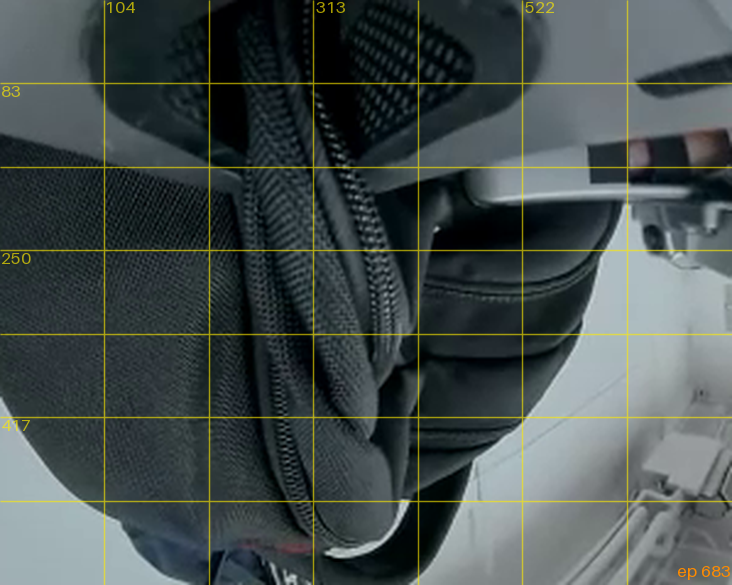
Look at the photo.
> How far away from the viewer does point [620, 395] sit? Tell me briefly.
Point [620, 395] sits 8.5 feet from the camera.
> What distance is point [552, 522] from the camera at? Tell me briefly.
The depth of point [552, 522] is 6.5 feet.
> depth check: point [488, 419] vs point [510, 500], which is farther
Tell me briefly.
Out of point [488, 419] and point [510, 500], the one further from the camera is point [510, 500].
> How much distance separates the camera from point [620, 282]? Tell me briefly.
Point [620, 282] has a depth from the camera of 8.7 feet.
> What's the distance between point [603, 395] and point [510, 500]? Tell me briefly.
distance from point [603, 395] to point [510, 500] is roughly 3.9 feet
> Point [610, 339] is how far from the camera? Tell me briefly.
The distance from the camera to point [610, 339] is 8.1 feet.
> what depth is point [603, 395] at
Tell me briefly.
The z-distance from the camera to point [603, 395] is 7.8 feet.
